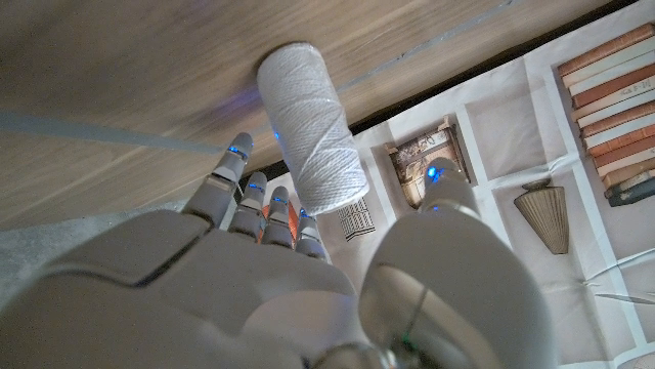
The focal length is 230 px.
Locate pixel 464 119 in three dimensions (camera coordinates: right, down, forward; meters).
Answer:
(0.263, -0.122, 0.424)

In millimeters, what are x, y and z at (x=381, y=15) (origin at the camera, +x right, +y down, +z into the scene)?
(40, -110, 155)

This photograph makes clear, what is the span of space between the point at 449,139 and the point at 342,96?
10.55 inches

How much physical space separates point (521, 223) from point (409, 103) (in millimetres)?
301

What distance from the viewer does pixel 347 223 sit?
18.05 inches

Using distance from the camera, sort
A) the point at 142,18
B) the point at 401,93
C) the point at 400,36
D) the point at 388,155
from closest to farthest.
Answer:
the point at 142,18 → the point at 400,36 → the point at 401,93 → the point at 388,155

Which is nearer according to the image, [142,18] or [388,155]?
[142,18]

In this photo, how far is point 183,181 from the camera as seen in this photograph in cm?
35.9

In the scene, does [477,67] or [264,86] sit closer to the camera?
[264,86]

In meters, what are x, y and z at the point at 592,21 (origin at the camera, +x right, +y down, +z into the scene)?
(0.449, -0.260, 0.379)

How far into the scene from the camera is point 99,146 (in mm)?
165

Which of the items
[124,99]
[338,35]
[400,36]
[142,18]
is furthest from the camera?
[400,36]

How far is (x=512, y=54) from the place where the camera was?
0.395 meters

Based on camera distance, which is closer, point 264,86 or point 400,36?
point 264,86

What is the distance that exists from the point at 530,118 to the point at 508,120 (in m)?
0.032

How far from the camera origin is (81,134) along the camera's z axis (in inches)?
5.74

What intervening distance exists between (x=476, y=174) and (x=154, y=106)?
500 millimetres

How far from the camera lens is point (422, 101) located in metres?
0.441

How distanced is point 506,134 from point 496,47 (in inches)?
5.65

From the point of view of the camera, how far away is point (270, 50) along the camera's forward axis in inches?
5.59

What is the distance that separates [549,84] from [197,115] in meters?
0.545

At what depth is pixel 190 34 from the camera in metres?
0.108

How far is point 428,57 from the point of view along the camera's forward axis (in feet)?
0.888
